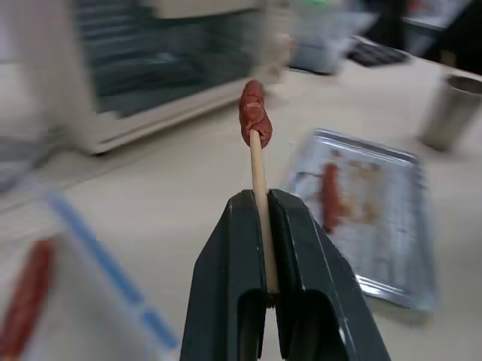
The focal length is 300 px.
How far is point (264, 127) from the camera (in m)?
0.137
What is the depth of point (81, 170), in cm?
31.2
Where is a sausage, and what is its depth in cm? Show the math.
Pixel: (253, 116)
Opposite edges: (239, 117), (266, 112)
Size in pixels = √((266 − 239)² + (117 − 112)²) = 27 px
Real size ≈ 1.4 cm
Distance = focal length × real size / size in pixels = 300 × 1.4 / 27 = 15.6 cm
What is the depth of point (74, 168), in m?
0.313
